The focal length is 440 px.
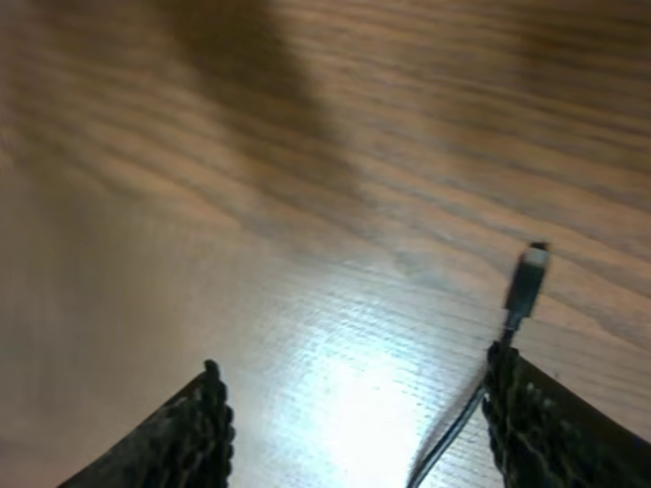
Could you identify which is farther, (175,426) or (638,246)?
(638,246)

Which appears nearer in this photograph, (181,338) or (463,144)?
(463,144)

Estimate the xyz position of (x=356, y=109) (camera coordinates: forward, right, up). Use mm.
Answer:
(204, 14, 63)

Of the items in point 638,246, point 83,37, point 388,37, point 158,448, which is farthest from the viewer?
point 83,37

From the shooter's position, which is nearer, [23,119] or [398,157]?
[398,157]

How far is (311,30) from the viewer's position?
0.206m

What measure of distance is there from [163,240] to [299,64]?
0.395 ft

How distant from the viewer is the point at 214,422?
3.80 inches

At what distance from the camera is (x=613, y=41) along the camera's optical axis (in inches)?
6.60

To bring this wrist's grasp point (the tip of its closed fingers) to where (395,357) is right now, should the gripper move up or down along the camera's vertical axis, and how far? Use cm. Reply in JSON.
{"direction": "down", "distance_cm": 2.1}

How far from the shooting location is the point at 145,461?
0.066 meters

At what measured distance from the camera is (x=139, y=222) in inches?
9.93

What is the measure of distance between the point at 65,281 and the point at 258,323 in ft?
0.432

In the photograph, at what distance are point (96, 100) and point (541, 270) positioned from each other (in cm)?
24.8

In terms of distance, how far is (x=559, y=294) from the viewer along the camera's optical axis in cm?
18.6

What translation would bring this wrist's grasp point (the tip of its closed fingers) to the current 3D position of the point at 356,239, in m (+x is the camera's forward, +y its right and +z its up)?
(0.117, 0.011, 0.037)

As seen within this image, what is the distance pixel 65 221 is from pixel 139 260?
5.6 cm

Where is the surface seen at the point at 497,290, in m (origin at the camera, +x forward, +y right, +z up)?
(0.194, 0.077, -0.021)

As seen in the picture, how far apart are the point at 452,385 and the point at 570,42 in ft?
0.517

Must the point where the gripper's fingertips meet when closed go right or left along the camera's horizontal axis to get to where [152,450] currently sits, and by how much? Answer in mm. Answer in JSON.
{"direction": "left", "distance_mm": 30}

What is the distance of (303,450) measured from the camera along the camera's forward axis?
23.7 cm

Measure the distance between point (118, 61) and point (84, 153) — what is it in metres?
0.056

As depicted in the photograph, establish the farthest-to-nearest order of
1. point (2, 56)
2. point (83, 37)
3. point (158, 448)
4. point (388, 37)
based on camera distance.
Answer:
point (2, 56) → point (83, 37) → point (388, 37) → point (158, 448)

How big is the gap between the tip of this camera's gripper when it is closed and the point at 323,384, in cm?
13.9

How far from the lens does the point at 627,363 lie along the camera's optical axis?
181mm

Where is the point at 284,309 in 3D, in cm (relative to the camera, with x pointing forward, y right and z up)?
(23.0, -2.1, -3.4)

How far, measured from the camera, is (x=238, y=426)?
0.249 m
